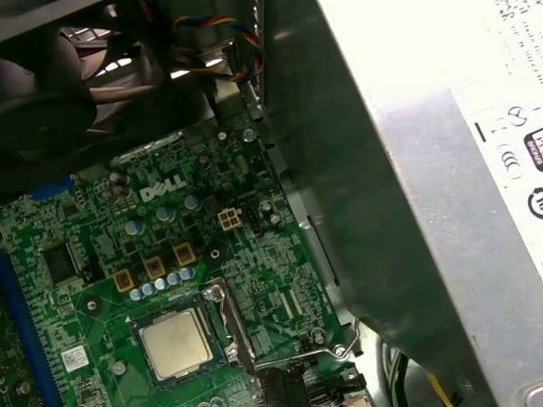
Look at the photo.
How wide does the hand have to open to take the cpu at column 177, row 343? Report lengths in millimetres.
32 millimetres

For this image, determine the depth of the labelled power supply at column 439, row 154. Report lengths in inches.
3.4 inches

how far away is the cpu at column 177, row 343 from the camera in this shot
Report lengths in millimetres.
215 millimetres

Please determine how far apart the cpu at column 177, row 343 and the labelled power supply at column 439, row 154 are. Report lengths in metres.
0.174 metres

